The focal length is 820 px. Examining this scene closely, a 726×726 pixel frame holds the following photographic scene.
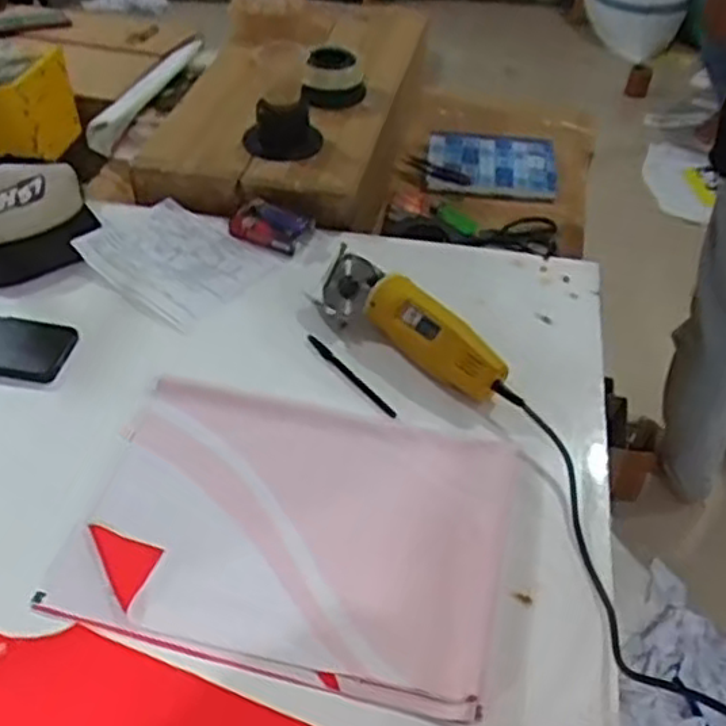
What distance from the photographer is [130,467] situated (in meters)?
0.75

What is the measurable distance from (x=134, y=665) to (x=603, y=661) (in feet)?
1.20

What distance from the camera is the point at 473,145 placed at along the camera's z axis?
1.39m

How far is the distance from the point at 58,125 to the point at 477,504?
824 millimetres

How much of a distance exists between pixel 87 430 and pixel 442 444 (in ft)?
1.12

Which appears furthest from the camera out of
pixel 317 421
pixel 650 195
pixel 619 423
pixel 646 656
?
pixel 650 195

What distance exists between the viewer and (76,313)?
92.8 centimetres

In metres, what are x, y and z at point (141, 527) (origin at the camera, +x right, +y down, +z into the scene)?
(-0.195, 0.145, 0.712)

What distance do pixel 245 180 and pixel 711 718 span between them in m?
1.13

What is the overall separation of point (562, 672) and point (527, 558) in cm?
10.0

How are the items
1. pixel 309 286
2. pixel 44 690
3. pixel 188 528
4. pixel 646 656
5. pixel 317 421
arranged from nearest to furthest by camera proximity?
pixel 44 690 < pixel 188 528 < pixel 317 421 < pixel 309 286 < pixel 646 656

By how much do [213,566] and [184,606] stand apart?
39mm

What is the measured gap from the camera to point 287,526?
0.69m

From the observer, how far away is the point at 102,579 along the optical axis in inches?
26.73

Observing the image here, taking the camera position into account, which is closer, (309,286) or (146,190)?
(309,286)

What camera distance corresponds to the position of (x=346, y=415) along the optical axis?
2.665ft

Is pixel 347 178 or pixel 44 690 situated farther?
pixel 347 178

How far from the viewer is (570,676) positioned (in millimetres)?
623

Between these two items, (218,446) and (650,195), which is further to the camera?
(650,195)

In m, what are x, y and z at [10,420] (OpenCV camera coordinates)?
(-0.347, 0.057, 0.795)

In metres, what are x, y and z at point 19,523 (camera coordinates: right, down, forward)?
(-0.303, 0.142, 0.712)

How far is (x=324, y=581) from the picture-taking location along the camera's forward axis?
0.67 meters

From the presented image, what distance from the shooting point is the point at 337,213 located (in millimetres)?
1035
